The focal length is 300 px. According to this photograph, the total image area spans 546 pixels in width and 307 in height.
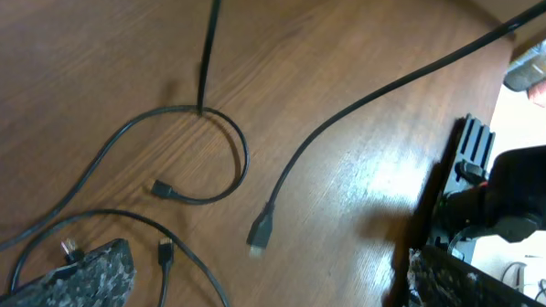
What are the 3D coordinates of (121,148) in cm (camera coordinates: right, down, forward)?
(-17.8, -0.6, 35.3)

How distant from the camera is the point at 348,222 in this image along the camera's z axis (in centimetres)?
39.3

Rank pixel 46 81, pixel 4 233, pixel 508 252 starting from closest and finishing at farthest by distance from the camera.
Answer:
1. pixel 4 233
2. pixel 46 81
3. pixel 508 252

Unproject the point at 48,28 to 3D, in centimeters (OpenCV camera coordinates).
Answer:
(-28.8, -16.0, 38.4)

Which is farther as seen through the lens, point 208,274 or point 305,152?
point 305,152

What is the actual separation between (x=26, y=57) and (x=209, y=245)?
1.042 feet

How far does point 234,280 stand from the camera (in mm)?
332

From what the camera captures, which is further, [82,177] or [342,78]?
[342,78]

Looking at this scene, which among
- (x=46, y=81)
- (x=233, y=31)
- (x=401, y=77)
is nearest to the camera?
(x=46, y=81)

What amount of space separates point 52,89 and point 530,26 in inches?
36.30

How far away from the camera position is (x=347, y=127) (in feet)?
1.476

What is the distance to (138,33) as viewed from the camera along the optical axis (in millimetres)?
416

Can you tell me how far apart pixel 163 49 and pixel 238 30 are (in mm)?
119

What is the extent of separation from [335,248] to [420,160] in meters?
0.210

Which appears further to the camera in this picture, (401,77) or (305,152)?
(401,77)

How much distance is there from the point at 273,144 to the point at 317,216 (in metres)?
0.111

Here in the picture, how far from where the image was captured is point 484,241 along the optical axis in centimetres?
147.4

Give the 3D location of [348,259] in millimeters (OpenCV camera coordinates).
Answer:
(97, 135, 375)

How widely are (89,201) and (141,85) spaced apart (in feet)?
0.516

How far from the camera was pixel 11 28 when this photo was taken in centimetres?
37.2

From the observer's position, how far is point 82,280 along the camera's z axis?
0.071 m

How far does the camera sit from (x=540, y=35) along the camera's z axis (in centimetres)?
65.0

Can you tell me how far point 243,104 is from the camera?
0.417 m
